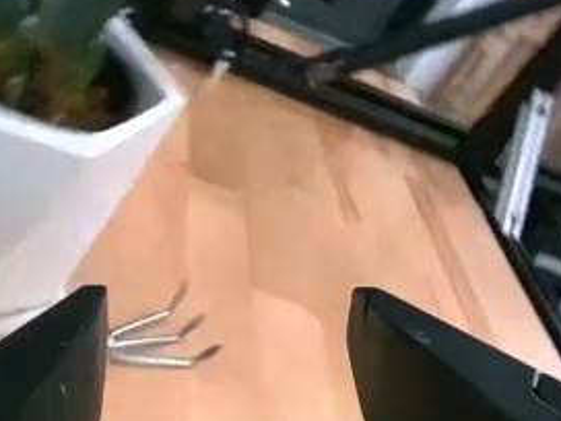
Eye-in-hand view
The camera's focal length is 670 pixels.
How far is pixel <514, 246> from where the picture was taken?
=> Roughly 0.686 meters.
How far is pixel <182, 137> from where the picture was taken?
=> Roughly 0.537 meters.
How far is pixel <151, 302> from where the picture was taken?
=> Roughly 0.384 meters.
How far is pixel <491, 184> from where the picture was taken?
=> Roughly 0.756 meters.
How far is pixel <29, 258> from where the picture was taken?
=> Roughly 0.264 meters.
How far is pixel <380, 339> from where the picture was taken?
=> Roughly 0.096 meters.
